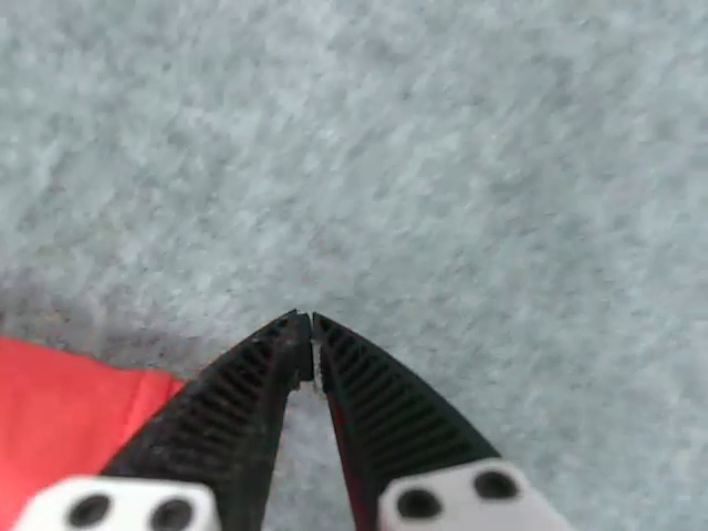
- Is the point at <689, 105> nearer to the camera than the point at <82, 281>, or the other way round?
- The point at <82, 281> sits closer.
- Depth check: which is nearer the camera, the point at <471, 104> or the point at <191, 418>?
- Pretty sure it's the point at <191, 418>.
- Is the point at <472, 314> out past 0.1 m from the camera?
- yes
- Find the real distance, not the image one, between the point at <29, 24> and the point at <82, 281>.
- It's about 0.066 m.
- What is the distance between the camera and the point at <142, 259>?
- 0.135 m, roughly.
